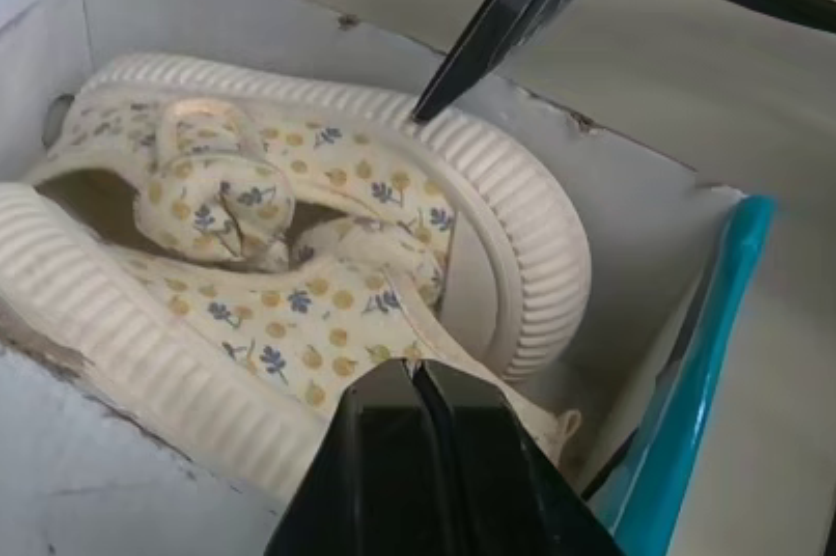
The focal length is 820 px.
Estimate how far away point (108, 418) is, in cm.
13.6
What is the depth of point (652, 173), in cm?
20.2
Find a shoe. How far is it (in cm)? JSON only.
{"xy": [237, 158], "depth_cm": 19.2}
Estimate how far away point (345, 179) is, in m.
0.207
